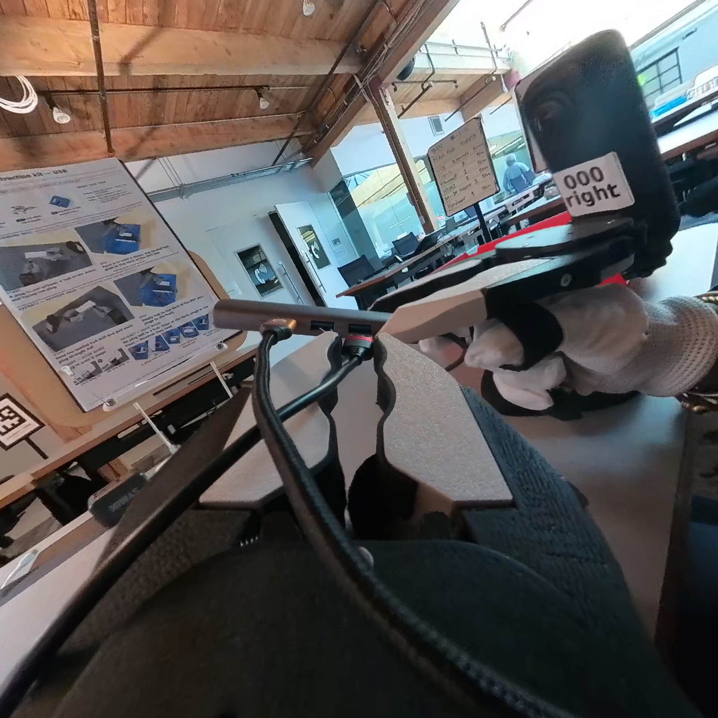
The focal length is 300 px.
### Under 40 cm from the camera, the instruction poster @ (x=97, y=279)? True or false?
false

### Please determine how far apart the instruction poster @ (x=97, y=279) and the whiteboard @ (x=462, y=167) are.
146.6 cm

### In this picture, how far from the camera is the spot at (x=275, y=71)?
328.2 cm

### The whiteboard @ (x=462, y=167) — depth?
138.4 cm

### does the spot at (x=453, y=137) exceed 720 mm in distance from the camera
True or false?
true

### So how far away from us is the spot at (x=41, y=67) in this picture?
217.9 cm

